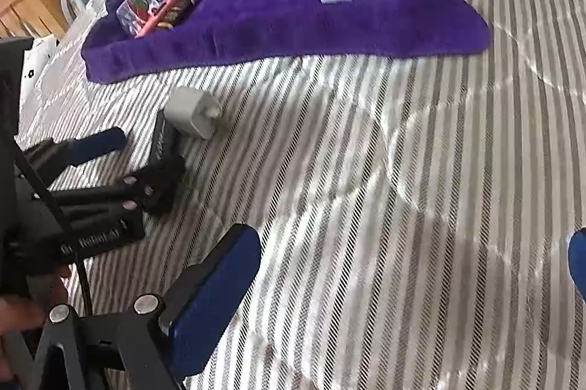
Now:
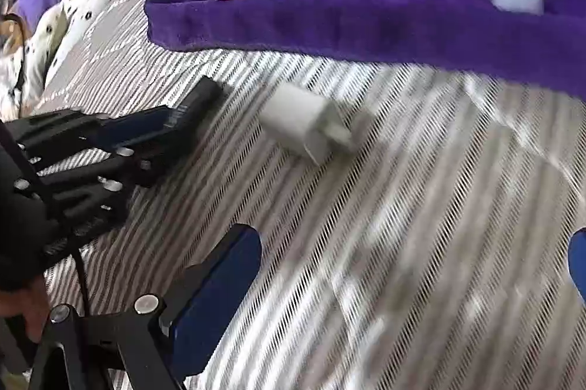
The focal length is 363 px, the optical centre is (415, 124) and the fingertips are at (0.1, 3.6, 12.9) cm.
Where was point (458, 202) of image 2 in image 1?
[292, 147]
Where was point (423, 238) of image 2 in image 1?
[269, 177]
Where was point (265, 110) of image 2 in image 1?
[166, 108]
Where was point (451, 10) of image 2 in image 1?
[286, 13]
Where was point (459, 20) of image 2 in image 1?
[292, 19]
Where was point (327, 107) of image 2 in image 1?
[204, 97]
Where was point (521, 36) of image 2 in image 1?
[334, 20]
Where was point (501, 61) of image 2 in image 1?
[324, 42]
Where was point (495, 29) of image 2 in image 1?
[317, 20]
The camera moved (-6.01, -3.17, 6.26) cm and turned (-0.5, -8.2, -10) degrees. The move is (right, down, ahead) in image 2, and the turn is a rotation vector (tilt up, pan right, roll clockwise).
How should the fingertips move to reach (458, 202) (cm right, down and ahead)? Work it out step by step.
Same point in image 1: (292, 147)
Lens distortion: small
Corrected for the turn = (292, 147) rotated by (0.5, 8.2, 10) degrees = (346, 127)
Disparity in x = 346 - 458 = -112 px
Pixels from centre = 346 - 415 = -69 px
Depth = (focal length * move right - pixels from centre * move ahead) / disparity = (363 * (-6.01) - (-69) * 6.26) / (-112) = (-2181.63 - (-431.94)) / (-112) = -1749.69 / (-112) = 15.6 cm
Right of the camera ≈ 1.9 cm
Down from the camera ≈ 3.5 cm
Offset = (right, down, depth) - fingertips = (1.9, 3.5, 15.6) - (0.1, 3.6, 12.9) = (1.8, -0.1, 2.7) cm
Would closing now pinch that exact spot? no
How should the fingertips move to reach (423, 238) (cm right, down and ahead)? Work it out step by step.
Same point in image 1: (269, 177)
Lens distortion: too large to triangulate
Estimated depth ≈ 14.1 cm
Right of the camera ≈ 0.3 cm
Down from the camera ≈ 4.6 cm
Offset = (right, down, depth) - fingertips = (0.3, 4.6, 14.1) - (0.1, 3.6, 12.9) = (0.2, 1.0, 1.2) cm
Would closing now pinch that exact spot? maybe
